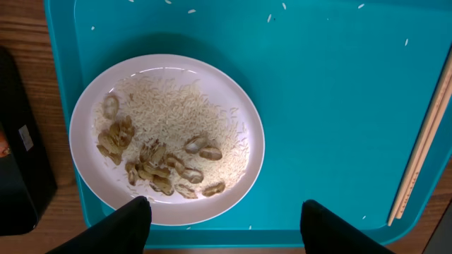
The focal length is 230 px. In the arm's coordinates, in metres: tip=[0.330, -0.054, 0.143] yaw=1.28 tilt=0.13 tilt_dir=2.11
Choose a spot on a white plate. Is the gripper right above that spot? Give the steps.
White plate: at (176, 212)
Going straight down, the gripper lands at: (213, 111)
Gap right in the image ≈ -0.044 m
Gap up in the image ≈ -0.122 m
Image right, in the arm's axes = (cos(yaw), sin(yaw)) = (cos(1.28), sin(1.28)) = (0.287, 0.958)
Image up, in the arm's axes = (-sin(yaw), cos(yaw)) = (-0.958, 0.287)
Move = gap right * image right + gap up * image up = -0.044 * (0.287, 0.958) + (-0.122) * (-0.958, 0.287) = (0.104, -0.077) m
Target = tip + move = (0.330, -0.054) + (0.104, -0.077) = (0.434, -0.131) m
Length of the move = sqrt(0.104^2 + (-0.077)^2) = 0.129 m
Lined up (within 0.02 m)? 0.129 >= 0.02, so no
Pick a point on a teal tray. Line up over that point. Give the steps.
Teal tray: at (337, 83)
Going straight down, the gripper lands at: (213, 111)
Gap right in the image ≈ 0.128 m
Gap up in the image ≈ 0.026 m
Image right, in the arm's axes = (cos(yaw), sin(yaw)) = (cos(1.28), sin(1.28)) = (0.287, 0.958)
Image up, in the arm's axes = (-sin(yaw), cos(yaw)) = (-0.958, 0.287)
Move = gap right * image right + gap up * image up = 0.128 * (0.287, 0.958) + 0.026 * (-0.958, 0.287) = (0.012, 0.130) m
Target = tip + move = (0.330, -0.054) + (0.012, 0.130) = (0.342, 0.076) m
Length of the move = sqrt(0.012^2 + 0.130^2) = 0.131 m
Lined up to begin with (within 0.02 m)? 0.131 >= 0.02, so no
